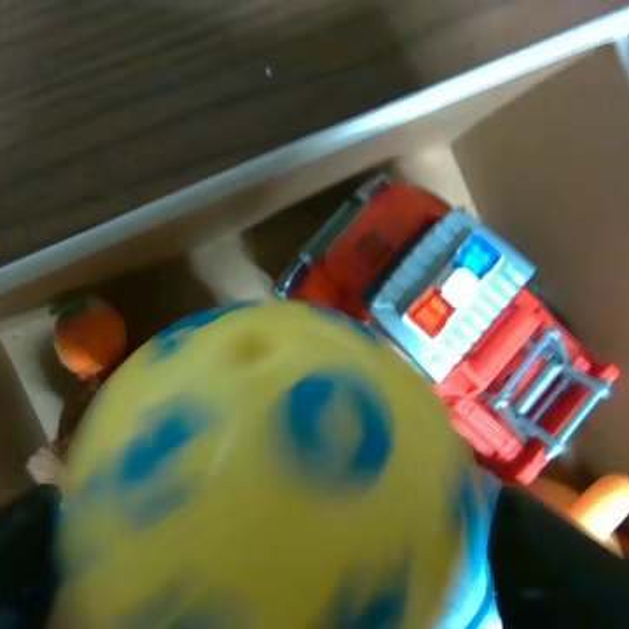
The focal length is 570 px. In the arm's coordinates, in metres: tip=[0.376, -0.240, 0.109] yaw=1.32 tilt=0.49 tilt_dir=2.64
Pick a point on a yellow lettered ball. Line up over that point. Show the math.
Yellow lettered ball: at (269, 460)
Spot straight below the gripper: (262, 516)
Error right in the picture ≈ -0.001 m
Error up in the picture ≈ 0.014 m
Picture right, in the arm's axes = (cos(yaw), sin(yaw)) = (cos(1.32), sin(1.32)) = (0.248, 0.969)
Picture up, in the arm's axes = (-sin(yaw), cos(yaw)) = (-0.969, 0.248)
Move = error right × picture right + error up × picture up = -0.001 × (0.248, 0.969) + 0.014 × (-0.969, 0.248) = (-0.014, 0.003) m
Target = tip + move = (0.376, -0.240) + (-0.014, 0.003) = (0.362, -0.237) m
Distance to move = √((-0.014)² + 0.003²) = 0.014 m
Lined up before moving (within 0.02 m)? 0.014 < 0.02, so yes
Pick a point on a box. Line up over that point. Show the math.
Box: at (561, 140)
Spot straight below the gripper: (262, 516)
Error right in the picture ≈ 0.087 m
Error up in the picture ≈ 0.083 m
Picture right, in the arm's axes = (cos(yaw), sin(yaw)) = (cos(1.32), sin(1.32)) = (0.248, 0.969)
Picture up, in the arm's axes = (-sin(yaw), cos(yaw)) = (-0.969, 0.248)
Move = error right × picture right + error up × picture up = 0.087 × (0.248, 0.969) + 0.083 × (-0.969, 0.248) = (-0.059, 0.105) m
Target = tip + move = (0.376, -0.240) + (-0.059, 0.105) = (0.317, -0.135) m
Distance to move = √((-0.059)² + 0.105²) = 0.120 m
Lined up before moving (within 0.02 m)? 0.120 ≥ 0.02, so no
